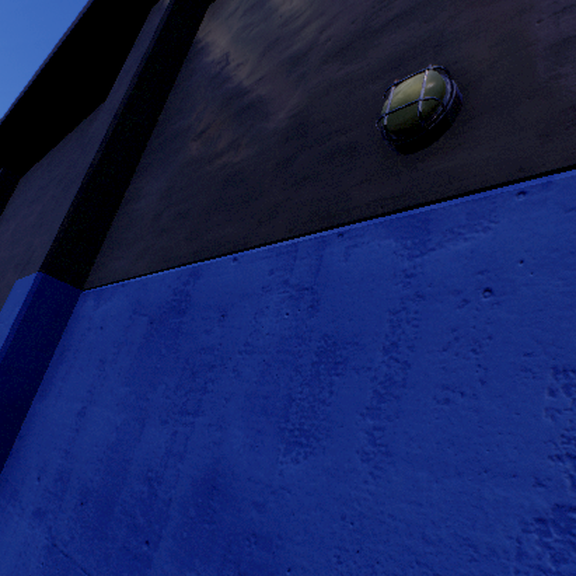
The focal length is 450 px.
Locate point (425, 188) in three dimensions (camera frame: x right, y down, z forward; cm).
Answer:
(74, -52, 242)

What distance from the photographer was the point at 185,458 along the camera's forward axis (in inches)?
109

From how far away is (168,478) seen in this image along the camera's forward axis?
2.80 metres

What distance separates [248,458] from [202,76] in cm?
533

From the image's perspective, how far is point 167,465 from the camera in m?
2.87

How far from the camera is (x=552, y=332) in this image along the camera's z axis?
5.25 ft

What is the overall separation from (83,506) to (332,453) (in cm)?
240

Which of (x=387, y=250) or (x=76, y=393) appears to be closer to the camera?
(x=387, y=250)

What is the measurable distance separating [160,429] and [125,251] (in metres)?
2.72

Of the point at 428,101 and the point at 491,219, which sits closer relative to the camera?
the point at 491,219

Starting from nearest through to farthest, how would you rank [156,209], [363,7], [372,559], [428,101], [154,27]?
[372,559], [428,101], [363,7], [156,209], [154,27]

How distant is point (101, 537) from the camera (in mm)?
3014

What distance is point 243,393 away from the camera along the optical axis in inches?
106

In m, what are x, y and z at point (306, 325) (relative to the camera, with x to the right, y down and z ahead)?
(0.11, 0.23, 2.57)

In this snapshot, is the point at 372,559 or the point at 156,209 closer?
the point at 372,559

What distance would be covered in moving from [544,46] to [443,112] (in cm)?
55

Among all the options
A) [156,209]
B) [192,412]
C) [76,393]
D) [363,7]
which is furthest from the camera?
[156,209]

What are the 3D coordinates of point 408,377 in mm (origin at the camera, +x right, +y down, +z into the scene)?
(539, 406, 1937)

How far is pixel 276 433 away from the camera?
2332 mm

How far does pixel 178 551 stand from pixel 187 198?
130 inches

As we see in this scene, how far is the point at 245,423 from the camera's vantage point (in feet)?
8.32

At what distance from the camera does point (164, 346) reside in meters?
3.63

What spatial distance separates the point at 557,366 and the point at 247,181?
9.75 feet
